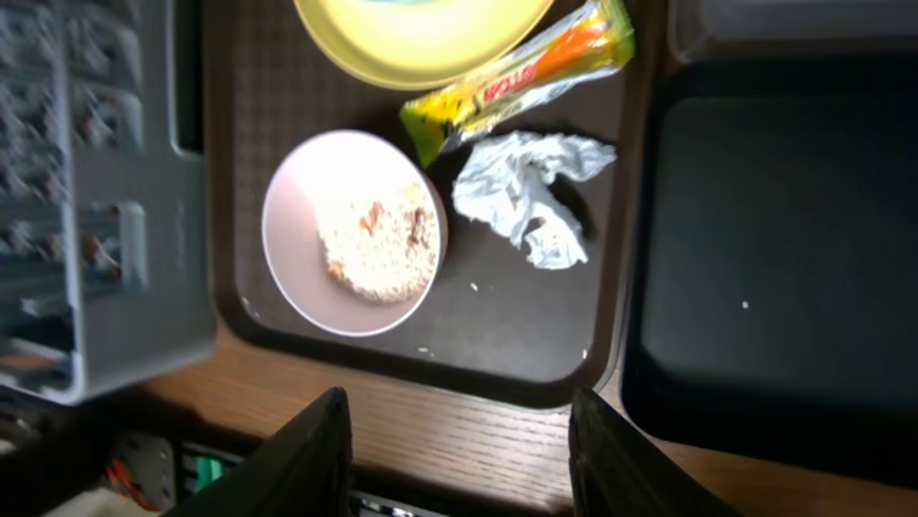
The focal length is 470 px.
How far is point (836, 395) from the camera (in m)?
0.24
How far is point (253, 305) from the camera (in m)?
0.36
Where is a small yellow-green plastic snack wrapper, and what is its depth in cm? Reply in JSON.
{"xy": [581, 50], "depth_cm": 24.5}
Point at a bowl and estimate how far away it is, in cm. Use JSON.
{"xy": [346, 164], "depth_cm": 28.9}
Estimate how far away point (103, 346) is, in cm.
30.7
